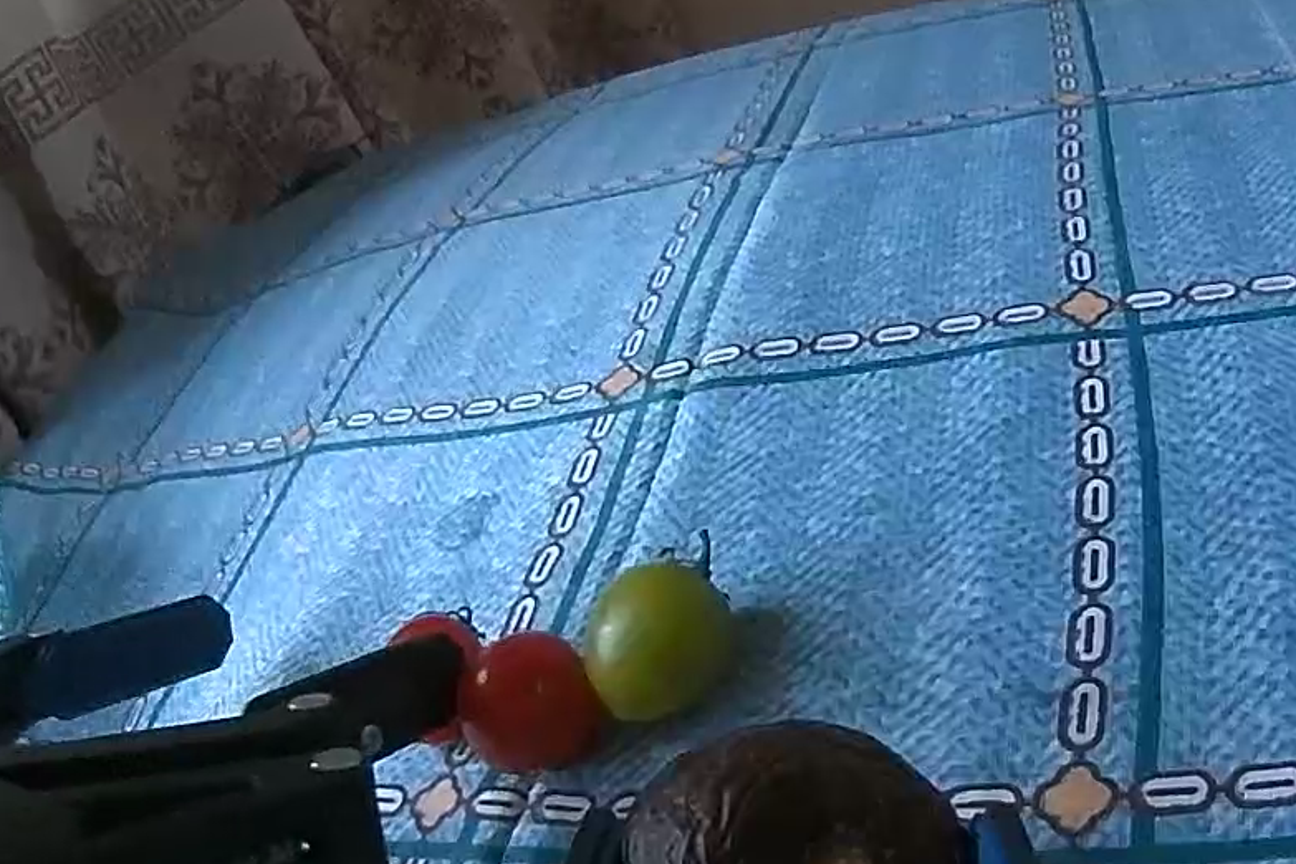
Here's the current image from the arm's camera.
[request] what's the real distance the red tomato seen at (528, 704) to the green fruit seen at (657, 643)
Give it in centimetres.
[reply] 2.7cm
[request] Let me know whether the red tomato seen at (528, 704) exceeds 6cm in width. (yes/no)
[reply] No
[request] Please work out how wide the green fruit seen at (657, 643) is. Give it in centimetres.
[reply] 2.8cm
